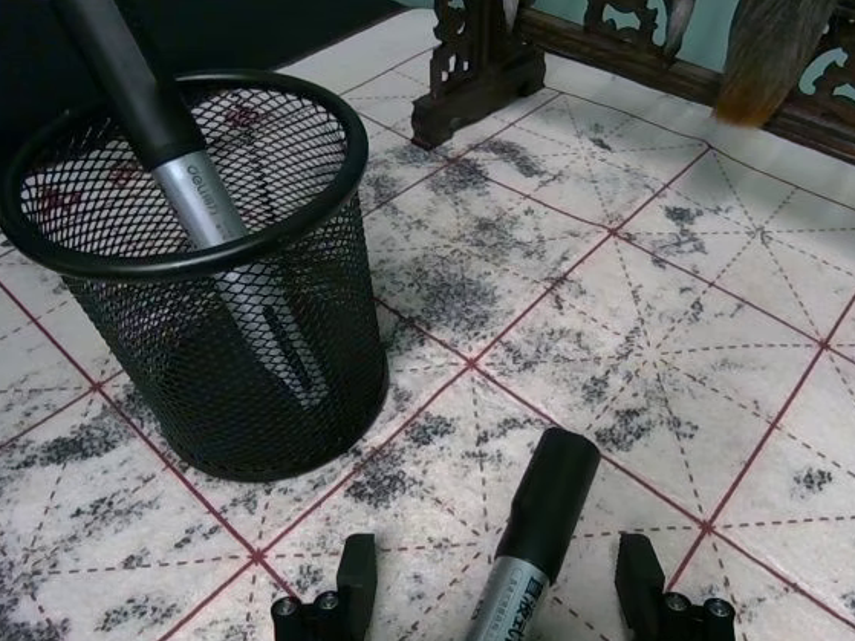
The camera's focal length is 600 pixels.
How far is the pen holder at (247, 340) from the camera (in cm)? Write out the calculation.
Real size ≈ 8.2 cm
Edge pixels: (114, 352), (366, 156)
Size in pixels = sqrt((366 - 114)^2 + (352 - 156)^2) = 319 px
Distance = focal length * real size / size in pixels = 600 * 8.2 / 319 = 15.4 cm
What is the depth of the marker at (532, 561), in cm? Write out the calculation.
Real size ≈ 1.9 cm
Edge pixels: (498, 549), (559, 572)
Size in pixels = sqrt((559 - 498)^2 + (572 - 549)^2) = 65 px
Distance = focal length * real size / size in pixels = 600 * 1.9 / 65 = 17.5 cm
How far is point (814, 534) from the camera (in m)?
0.189
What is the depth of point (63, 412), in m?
0.216
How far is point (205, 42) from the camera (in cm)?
41.2
